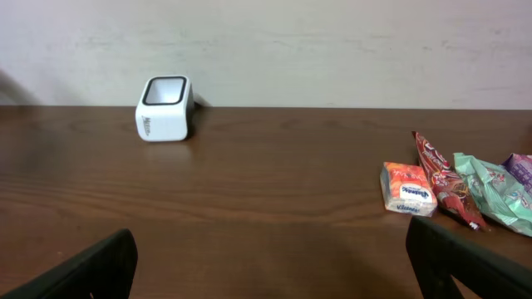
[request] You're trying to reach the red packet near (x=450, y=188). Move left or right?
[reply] right
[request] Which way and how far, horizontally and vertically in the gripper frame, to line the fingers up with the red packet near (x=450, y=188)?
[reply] right: 23.5 centimetres, down: 11.6 centimetres
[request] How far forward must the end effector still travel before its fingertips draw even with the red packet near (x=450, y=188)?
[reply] 21.8 centimetres
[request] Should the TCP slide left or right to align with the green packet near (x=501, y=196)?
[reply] right
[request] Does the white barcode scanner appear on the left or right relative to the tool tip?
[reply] left
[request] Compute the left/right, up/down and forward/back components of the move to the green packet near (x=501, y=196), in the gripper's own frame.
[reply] right: 25.9 centimetres, down: 9.8 centimetres, forward: 17.4 centimetres
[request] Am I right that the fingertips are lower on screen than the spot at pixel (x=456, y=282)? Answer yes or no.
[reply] no
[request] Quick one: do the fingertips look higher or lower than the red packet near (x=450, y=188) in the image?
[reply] lower
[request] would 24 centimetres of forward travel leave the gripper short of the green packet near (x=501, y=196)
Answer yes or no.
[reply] no
